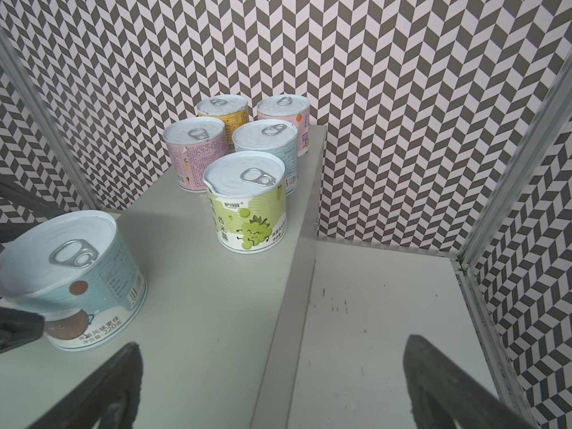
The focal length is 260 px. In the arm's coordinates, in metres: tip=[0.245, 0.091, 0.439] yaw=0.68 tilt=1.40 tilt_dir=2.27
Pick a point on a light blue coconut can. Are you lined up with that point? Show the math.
Light blue coconut can: at (68, 274)
Spot straight below the gripper: below the image
Gap right in the image ≈ -0.122 m
Gap up in the image ≈ 0.064 m
Image right, in the arm's axes = (cos(yaw), sin(yaw)) = (cos(0.68), sin(0.68)) = (0.778, 0.629)
Image up, in the arm's axes = (-sin(yaw), cos(yaw)) = (-0.629, 0.778)
Move = gap right × image right + gap up × image up = -0.122 × (0.778, 0.629) + 0.064 × (-0.629, 0.778) = (-0.135, -0.027) m
Goal = tip + move = (0.245, 0.091) + (-0.135, -0.027) = (0.110, 0.064) m
Length of the move = √((-0.135)² + (-0.027)²) = 0.138 m
Lined up (within 0.02 m)? 0.138 ≥ 0.02, so no
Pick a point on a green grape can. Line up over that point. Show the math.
Green grape can: at (244, 178)
Spot straight below the gripper: below the image
Gap right in the image ≈ -0.008 m
Gap up in the image ≈ 0.144 m
Image right, in the arm's axes = (cos(yaw), sin(yaw)) = (cos(0.68), sin(0.68)) = (0.778, 0.629)
Image up, in the arm's axes = (-sin(yaw), cos(yaw)) = (-0.629, 0.778)
Move = gap right × image right + gap up × image up = -0.008 × (0.778, 0.629) + 0.144 × (-0.629, 0.778) = (-0.097, 0.107) m
Goal = tip + move = (0.245, 0.091) + (-0.097, 0.107) = (0.148, 0.198) m
Length of the move = √((-0.097)² + 0.107²) = 0.144 m
Already lined up (within 0.02 m)? 0.144 ≥ 0.02, so no
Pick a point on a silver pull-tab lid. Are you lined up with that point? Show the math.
Silver pull-tab lid: at (83, 257)
Spot straight below the gripper: below the image
Gap right in the image ≈ -0.120 m
Gap up in the image ≈ 0.078 m
Image right, in the arm's axes = (cos(yaw), sin(yaw)) = (cos(0.68), sin(0.68)) = (0.778, 0.629)
Image up, in the arm's axes = (-sin(yaw), cos(yaw)) = (-0.629, 0.778)
Move = gap right × image right + gap up × image up = -0.120 × (0.778, 0.629) + 0.078 × (-0.629, 0.778) = (-0.142, -0.015) m
Goal = tip + move = (0.245, 0.091) + (-0.142, -0.015) = (0.103, 0.076) m
Length of the move = √((-0.142)² + (-0.015)²) = 0.143 m
Lined up (within 0.02 m)? 0.143 ≥ 0.02, so no
